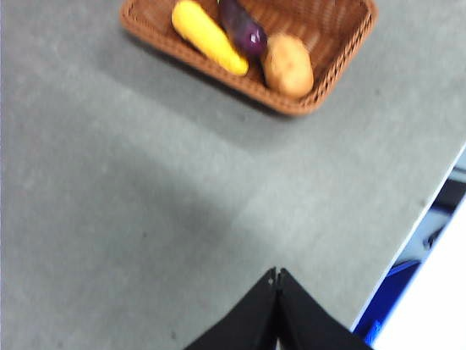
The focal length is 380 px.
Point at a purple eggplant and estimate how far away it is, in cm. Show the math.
Location: (243, 31)
Edge pixels: (229, 38), (252, 17)
Apparent size = √((252 - 229)² + (38 - 17)²) = 31 px
Real size ≈ 3.8 cm
Depth = focal length · real size / apparent size = 380 · 3.8 / 31 = 46.6 cm
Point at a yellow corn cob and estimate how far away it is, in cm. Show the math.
Location: (209, 38)
Edge pixels: (198, 49), (221, 29)
Apparent size = √((221 - 198)² + (49 - 29)²) = 30 px
Real size ≈ 3.8 cm
Depth = focal length · real size / apparent size = 380 · 3.8 / 30 = 48.1 cm
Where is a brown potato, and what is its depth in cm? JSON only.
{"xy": [287, 64], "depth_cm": 45.9}
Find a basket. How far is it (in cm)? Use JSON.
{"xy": [330, 51], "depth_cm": 53.2}
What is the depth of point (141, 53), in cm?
54.7
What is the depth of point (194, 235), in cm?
45.5
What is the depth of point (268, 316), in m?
0.105
